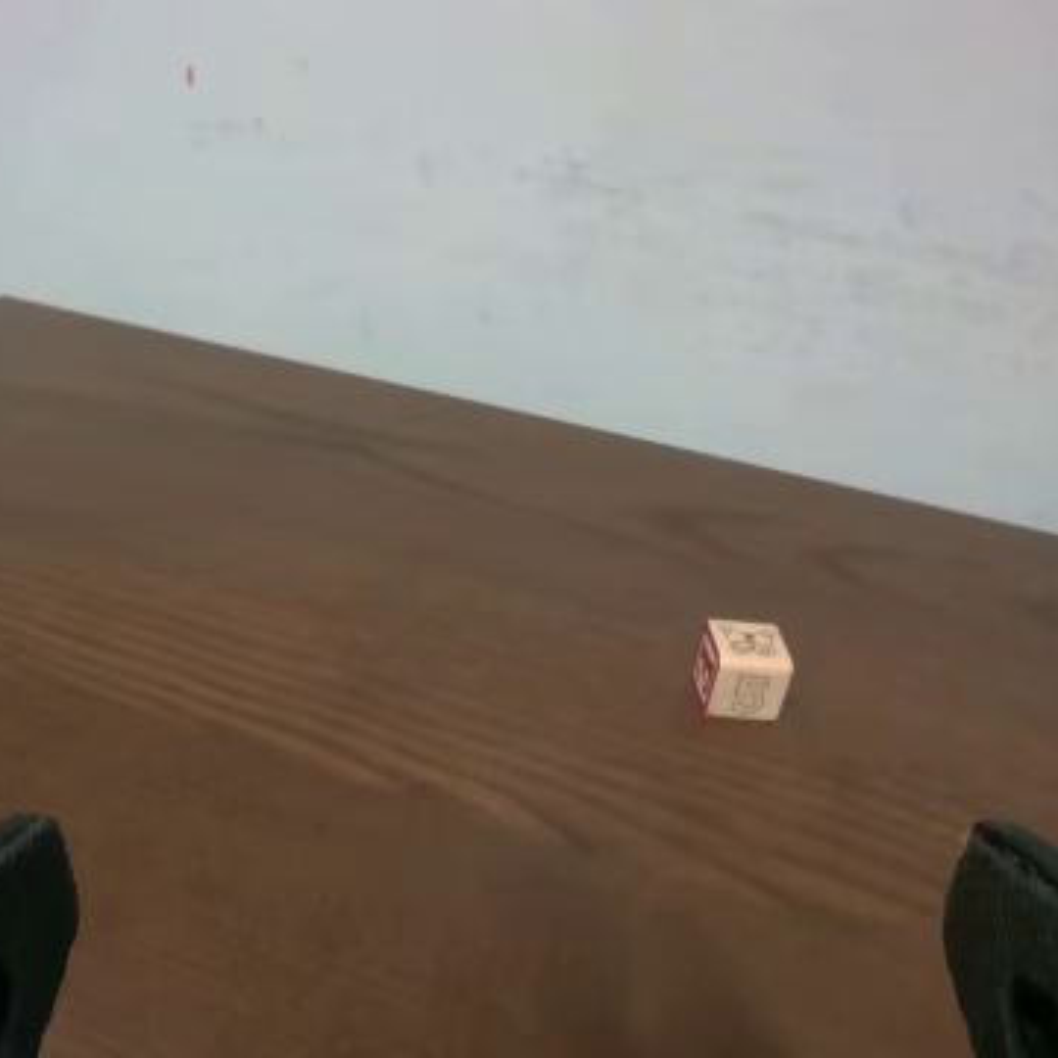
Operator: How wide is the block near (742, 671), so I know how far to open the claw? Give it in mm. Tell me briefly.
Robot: My estimate is 37 mm.
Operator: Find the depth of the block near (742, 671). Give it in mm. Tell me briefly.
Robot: I'd say 379 mm.
